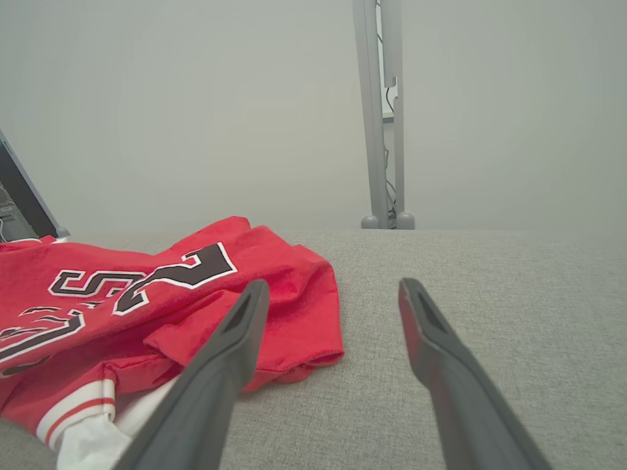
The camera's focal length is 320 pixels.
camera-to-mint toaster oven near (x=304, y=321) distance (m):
mint toaster oven not visible
